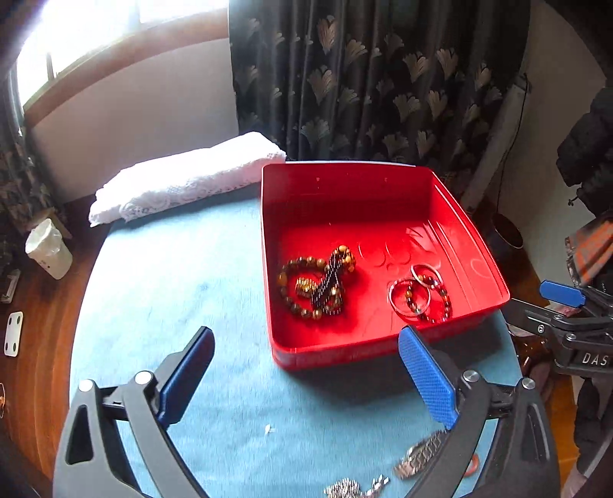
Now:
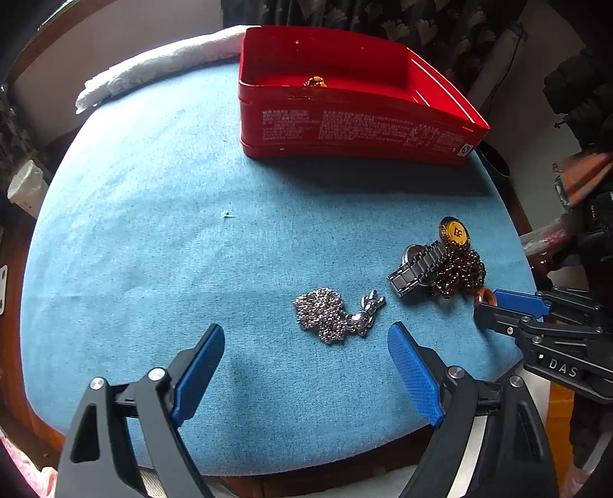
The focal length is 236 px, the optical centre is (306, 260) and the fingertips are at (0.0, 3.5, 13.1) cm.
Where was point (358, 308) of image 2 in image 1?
[370, 487]
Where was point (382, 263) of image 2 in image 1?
[391, 456]
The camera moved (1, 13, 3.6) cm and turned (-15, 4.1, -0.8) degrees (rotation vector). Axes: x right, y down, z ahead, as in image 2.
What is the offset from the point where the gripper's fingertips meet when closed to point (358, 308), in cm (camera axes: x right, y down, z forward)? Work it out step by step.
In image 1: (370, 487)
Lens distortion: too large to triangulate
Estimated depth ≈ 14.2 cm
Right of the camera ≈ 3.3 cm
Down from the camera ≈ 3.0 cm
From the fingertips = (right, down, depth) - fingertips = (3.3, 3.0, 14.2) - (0.0, 3.5, 13.1) = (3.3, -0.5, 1.1) cm
Between the fingers? maybe
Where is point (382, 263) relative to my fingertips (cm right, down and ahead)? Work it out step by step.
In image 1: (391, 456)
Lens distortion: too large to triangulate
Estimated depth ≈ 15.6 cm
Right of the camera ≈ 5.2 cm
Down from the camera ≈ 0.2 cm
From the fingertips = (right, down, depth) - fingertips = (5.2, 0.2, 15.6) - (0.0, 3.5, 13.1) = (5.2, -3.3, 2.5) cm
Between the fingers? no
